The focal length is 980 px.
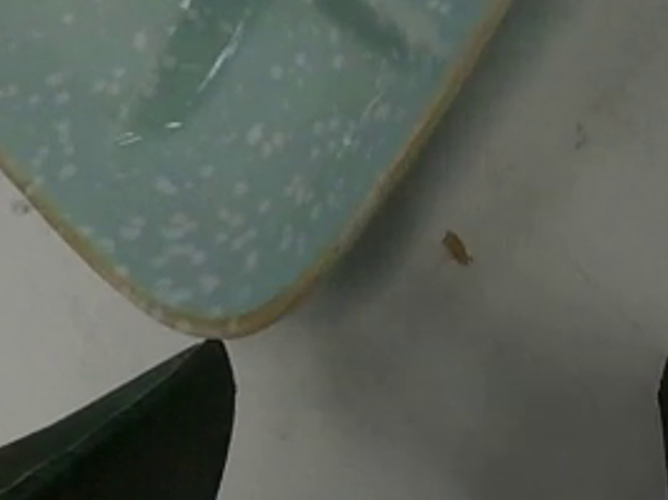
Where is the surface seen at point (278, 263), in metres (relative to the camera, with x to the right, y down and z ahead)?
(-0.009, 0.002, 0.168)

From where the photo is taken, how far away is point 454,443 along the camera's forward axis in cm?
17.1

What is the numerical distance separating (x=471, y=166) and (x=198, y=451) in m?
0.067

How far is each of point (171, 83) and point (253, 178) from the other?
0.027 m

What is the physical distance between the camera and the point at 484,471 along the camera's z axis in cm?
16.8

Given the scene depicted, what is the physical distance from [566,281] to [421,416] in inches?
1.49

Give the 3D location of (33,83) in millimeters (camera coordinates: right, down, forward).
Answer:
(-58, -33, 204)

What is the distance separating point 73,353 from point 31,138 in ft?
0.180

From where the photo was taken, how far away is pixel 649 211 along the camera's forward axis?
0.148 meters

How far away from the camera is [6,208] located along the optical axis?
248 mm

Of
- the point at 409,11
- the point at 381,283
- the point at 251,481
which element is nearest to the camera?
the point at 409,11

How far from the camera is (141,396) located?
123 millimetres

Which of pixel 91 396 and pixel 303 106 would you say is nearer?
pixel 303 106

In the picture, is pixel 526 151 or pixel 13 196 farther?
pixel 13 196

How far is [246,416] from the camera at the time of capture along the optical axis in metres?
0.201

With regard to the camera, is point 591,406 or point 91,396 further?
point 91,396

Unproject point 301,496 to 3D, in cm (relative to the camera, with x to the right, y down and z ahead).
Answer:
(-0.6, 4.8, 19.3)

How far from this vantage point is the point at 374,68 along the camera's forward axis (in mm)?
161

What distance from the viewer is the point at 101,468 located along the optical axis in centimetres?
10.5

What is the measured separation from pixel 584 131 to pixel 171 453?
0.264 ft

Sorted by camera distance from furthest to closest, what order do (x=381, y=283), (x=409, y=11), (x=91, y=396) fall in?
(x=91, y=396) > (x=381, y=283) > (x=409, y=11)

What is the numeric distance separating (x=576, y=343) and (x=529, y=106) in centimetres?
4.0

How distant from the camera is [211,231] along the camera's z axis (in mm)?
178
